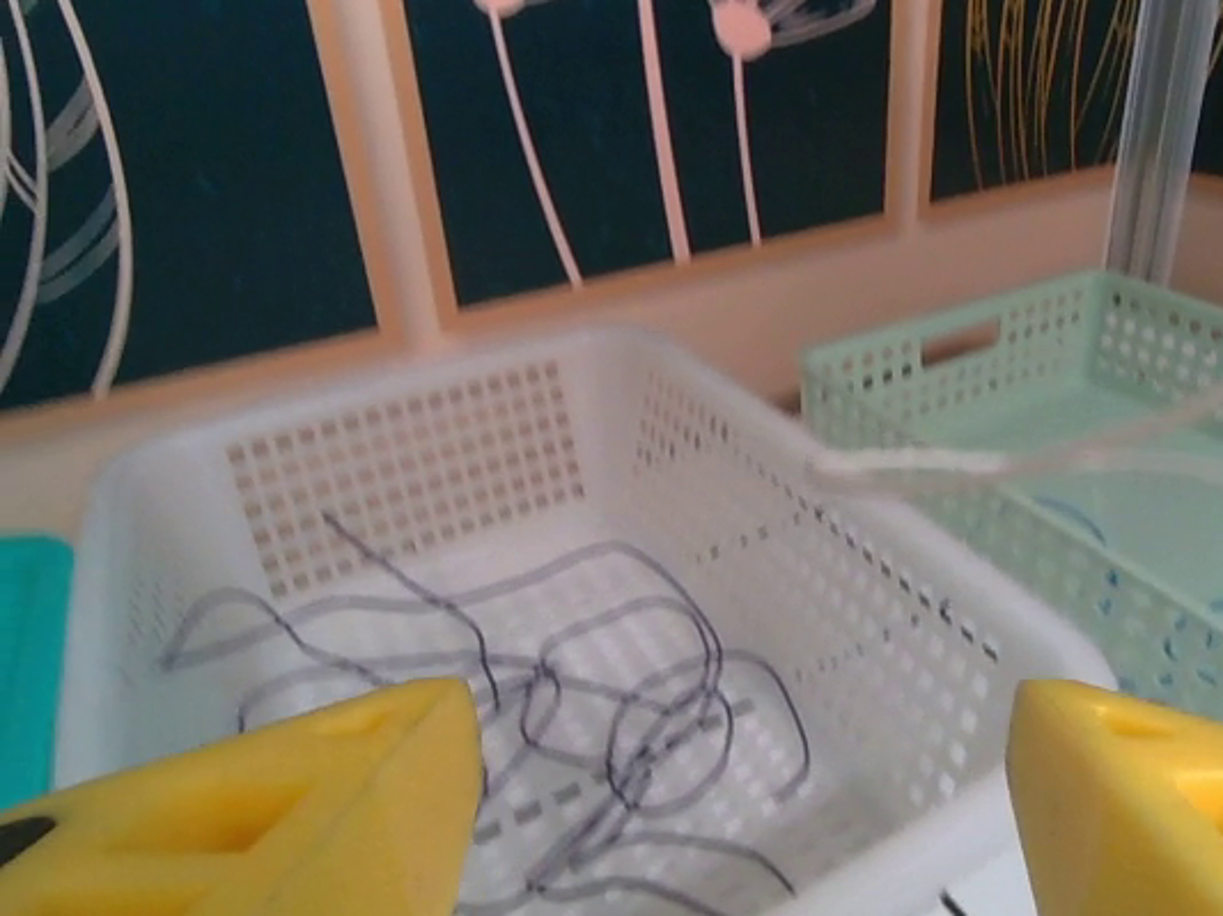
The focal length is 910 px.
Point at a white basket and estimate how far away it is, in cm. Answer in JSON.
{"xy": [792, 662], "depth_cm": 38.2}
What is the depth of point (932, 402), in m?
0.57
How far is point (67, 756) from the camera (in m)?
0.24
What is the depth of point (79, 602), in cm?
29.8
